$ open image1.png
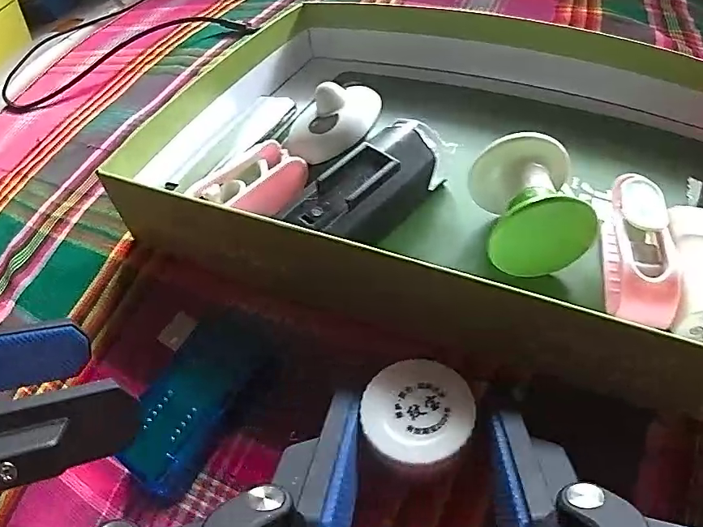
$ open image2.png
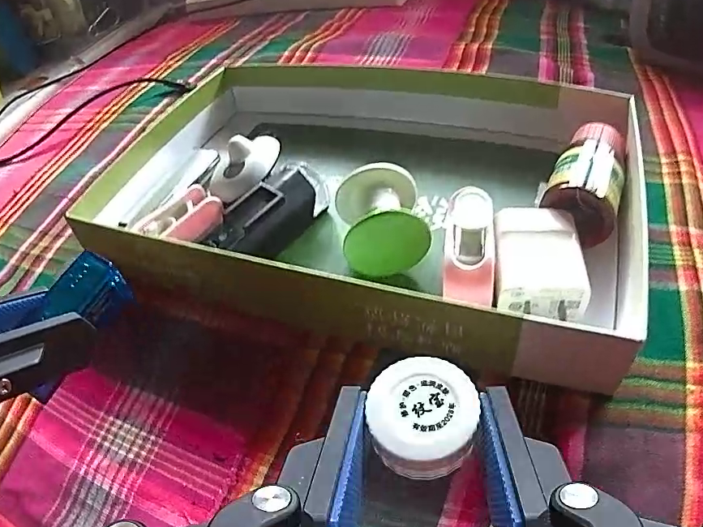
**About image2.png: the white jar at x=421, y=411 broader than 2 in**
no

